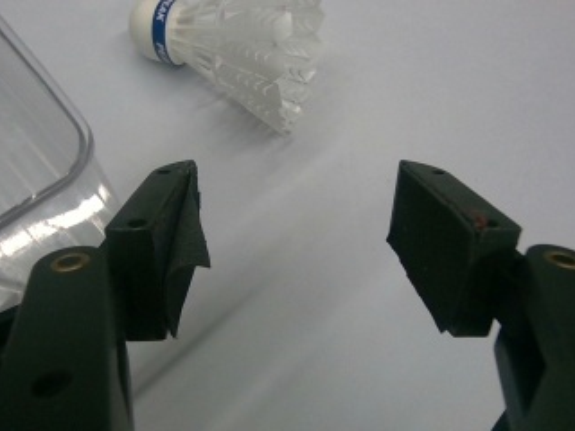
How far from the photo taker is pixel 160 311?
0.262ft

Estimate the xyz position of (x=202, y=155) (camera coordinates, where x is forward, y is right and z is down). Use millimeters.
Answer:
(169, -37, -26)

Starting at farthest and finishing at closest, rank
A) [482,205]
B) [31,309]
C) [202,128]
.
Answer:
1. [202,128]
2. [482,205]
3. [31,309]

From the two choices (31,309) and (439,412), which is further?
(439,412)

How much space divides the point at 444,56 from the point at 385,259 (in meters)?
0.120

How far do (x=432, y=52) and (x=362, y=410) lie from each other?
18.0 centimetres

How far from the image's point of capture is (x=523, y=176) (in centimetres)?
19.7

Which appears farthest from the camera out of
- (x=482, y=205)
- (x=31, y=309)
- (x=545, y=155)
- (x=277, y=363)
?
(x=545, y=155)

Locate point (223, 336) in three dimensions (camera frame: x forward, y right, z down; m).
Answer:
(0.149, -0.025, 0.047)

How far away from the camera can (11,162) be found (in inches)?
5.99

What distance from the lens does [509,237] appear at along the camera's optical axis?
0.255 feet

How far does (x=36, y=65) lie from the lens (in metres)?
0.167

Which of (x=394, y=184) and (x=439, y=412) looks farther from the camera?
(x=394, y=184)

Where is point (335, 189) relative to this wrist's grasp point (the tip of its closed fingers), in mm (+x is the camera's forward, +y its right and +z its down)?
(69, 19, -7)

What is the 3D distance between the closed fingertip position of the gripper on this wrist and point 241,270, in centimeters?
6.1

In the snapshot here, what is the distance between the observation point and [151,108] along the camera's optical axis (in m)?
0.171

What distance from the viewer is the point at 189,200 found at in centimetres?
10.3

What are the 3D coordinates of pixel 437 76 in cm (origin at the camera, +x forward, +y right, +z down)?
(20.6, 7.8, -7.3)

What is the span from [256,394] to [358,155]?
4.42 inches

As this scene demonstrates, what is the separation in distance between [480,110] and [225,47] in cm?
13.8

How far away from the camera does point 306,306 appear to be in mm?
159

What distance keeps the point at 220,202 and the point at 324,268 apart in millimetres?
52

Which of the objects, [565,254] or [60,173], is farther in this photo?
[60,173]

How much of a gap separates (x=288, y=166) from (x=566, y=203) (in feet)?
0.468

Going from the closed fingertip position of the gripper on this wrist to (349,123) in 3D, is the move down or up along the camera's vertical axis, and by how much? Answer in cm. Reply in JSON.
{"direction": "up", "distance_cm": 4.0}

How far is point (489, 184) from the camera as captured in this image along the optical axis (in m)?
0.193

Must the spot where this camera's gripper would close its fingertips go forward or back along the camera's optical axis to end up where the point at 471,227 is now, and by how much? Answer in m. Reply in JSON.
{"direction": "back", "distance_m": 0.028}
